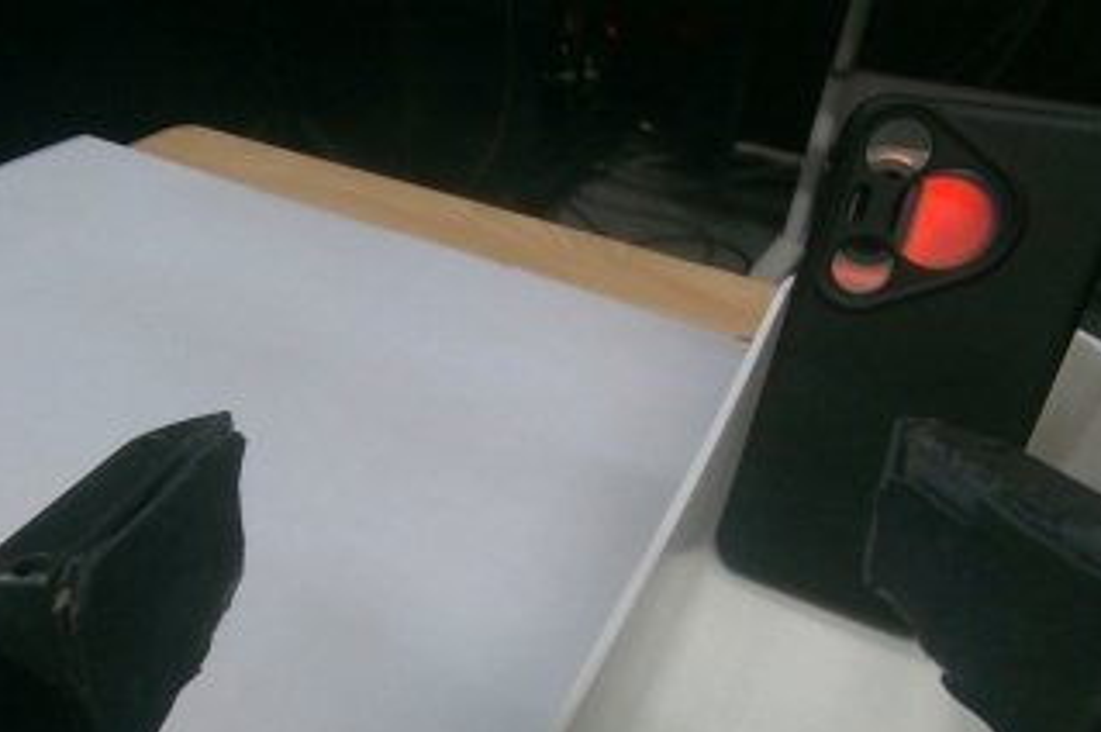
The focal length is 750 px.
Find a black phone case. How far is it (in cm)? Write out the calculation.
Position in the image: (940, 347)
Edge pixels: (812, 598), (1008, 107)
Span in pixels = √((1008 − 812)² + (598 − 107)²) = 529 px
Real span ≈ 16.2 cm
Distance from the camera = focal length × real span ÷ span in pixels = 750 × 16.2 ÷ 529 = 23.0 cm
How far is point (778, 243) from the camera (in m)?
1.667
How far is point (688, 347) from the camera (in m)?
0.383
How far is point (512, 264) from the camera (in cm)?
48.8
